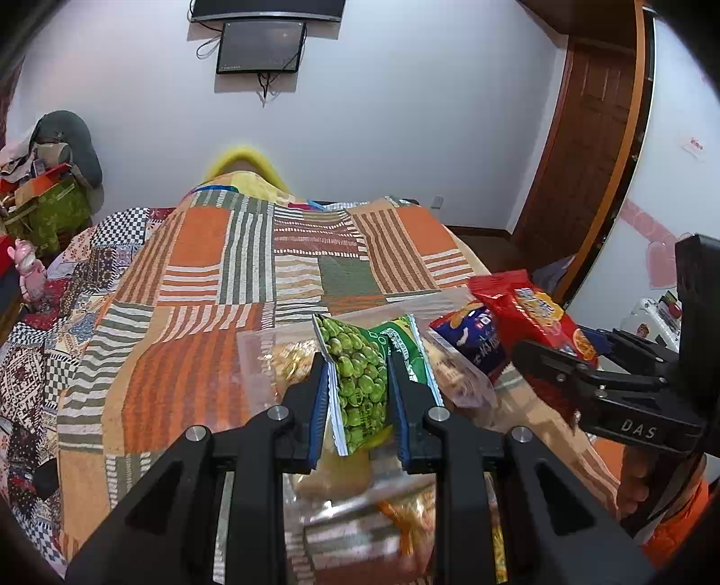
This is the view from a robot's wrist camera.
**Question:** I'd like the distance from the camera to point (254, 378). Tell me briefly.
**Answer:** About 18.7 centimeters.

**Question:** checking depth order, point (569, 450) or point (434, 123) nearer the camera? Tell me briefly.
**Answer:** Point (569, 450) is closer to the camera.

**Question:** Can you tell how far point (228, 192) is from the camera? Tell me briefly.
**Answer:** That's 62.0 centimeters.

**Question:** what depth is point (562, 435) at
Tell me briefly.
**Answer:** 21.9 centimeters or so.

